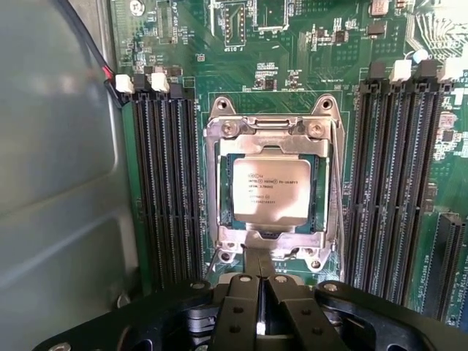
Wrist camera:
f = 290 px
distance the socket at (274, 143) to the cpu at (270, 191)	2.7 cm
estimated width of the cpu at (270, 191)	4.3 cm
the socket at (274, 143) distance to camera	15.5 cm
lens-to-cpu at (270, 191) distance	16.1 cm
